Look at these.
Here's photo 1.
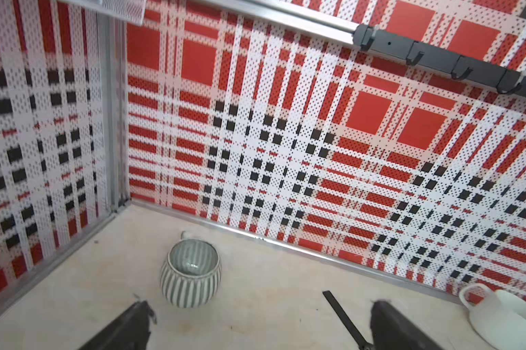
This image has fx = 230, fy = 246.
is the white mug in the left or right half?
right
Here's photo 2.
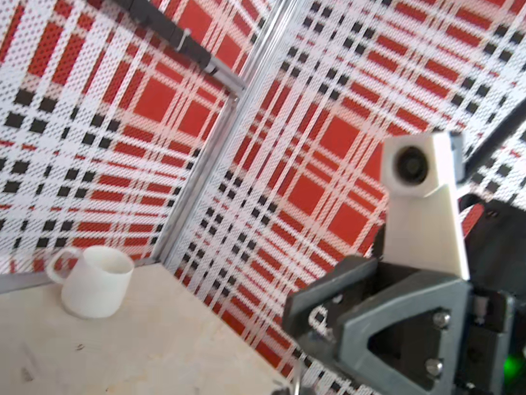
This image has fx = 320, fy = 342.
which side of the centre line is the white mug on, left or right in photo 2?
left
